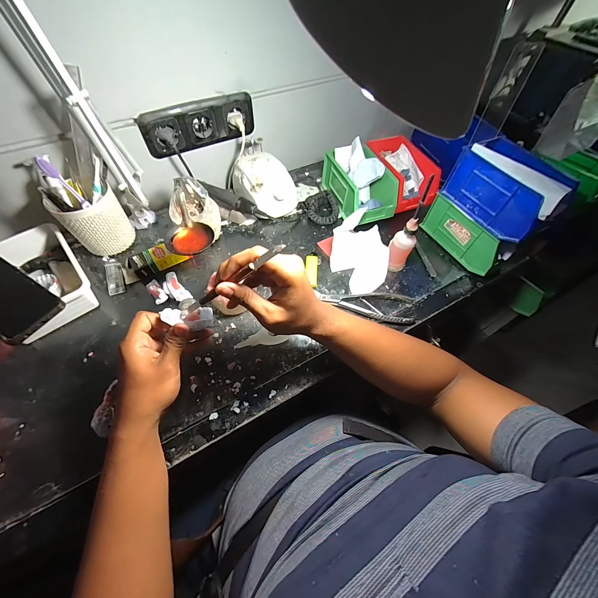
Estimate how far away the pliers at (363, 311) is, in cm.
47.2
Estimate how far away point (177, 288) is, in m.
0.46
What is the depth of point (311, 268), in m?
0.51
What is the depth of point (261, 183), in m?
0.54
